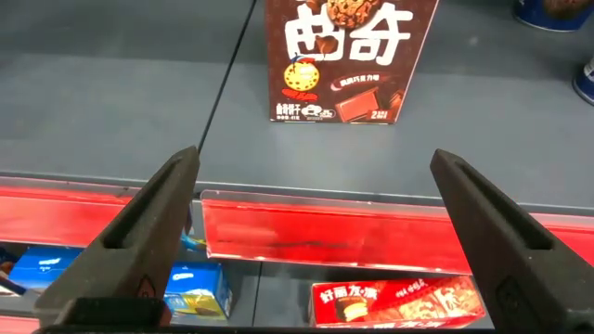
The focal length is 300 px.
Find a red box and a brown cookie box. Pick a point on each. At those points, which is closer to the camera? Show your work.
Red box: pixel (399, 301), depth ≈ 45.6 cm
Brown cookie box: pixel (340, 60), depth ≈ 18.6 cm
Comparison: 18.6 < 45.6
Answer: brown cookie box
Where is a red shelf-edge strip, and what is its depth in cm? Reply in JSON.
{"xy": [325, 236], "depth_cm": 19.1}
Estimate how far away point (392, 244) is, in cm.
19.2
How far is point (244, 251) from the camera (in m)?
0.207
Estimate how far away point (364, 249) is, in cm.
19.7
